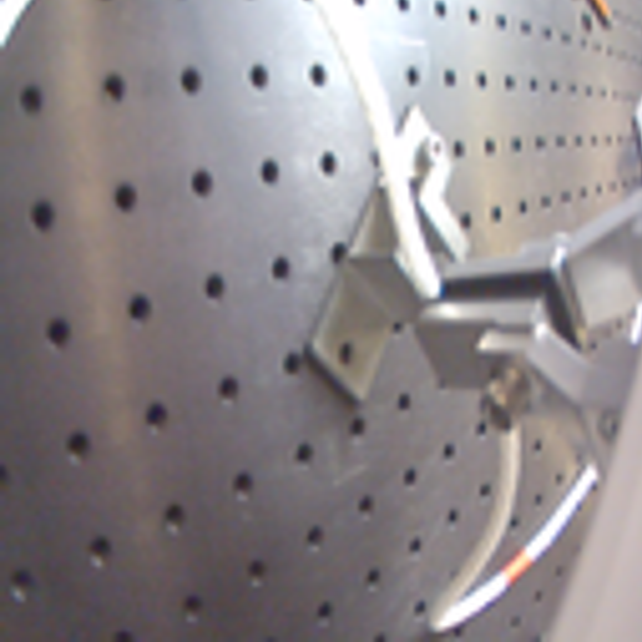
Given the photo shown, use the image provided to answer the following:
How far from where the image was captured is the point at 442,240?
0.189m

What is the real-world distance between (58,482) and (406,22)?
0.617ft

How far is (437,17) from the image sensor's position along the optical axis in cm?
22.3

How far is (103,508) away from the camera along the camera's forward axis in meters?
0.146

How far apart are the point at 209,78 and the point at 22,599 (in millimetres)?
134

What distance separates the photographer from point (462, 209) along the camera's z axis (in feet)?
0.771

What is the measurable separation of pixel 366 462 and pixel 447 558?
0.222 ft

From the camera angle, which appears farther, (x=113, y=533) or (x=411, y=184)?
(x=411, y=184)

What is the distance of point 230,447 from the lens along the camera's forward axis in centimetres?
17.1

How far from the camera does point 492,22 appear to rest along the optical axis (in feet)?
0.817

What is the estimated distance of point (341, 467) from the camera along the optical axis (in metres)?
0.198

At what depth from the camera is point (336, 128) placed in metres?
0.192

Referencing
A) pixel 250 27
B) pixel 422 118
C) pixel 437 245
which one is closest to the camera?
pixel 250 27

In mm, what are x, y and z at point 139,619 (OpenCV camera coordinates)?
(-58, 71, 152)

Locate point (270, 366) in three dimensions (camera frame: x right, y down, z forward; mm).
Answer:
(-17, 12, 179)

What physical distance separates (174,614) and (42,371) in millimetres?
72

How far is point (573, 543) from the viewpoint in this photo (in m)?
0.316

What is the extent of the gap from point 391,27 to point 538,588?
253 millimetres

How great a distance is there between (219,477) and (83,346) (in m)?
0.055

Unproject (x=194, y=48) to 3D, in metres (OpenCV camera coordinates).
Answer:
(-0.040, -0.066, 0.158)

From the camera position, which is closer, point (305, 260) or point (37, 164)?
point (37, 164)

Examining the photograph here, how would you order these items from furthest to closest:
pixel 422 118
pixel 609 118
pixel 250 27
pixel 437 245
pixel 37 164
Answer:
pixel 609 118, pixel 422 118, pixel 437 245, pixel 250 27, pixel 37 164

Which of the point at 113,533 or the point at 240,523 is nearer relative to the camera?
the point at 113,533
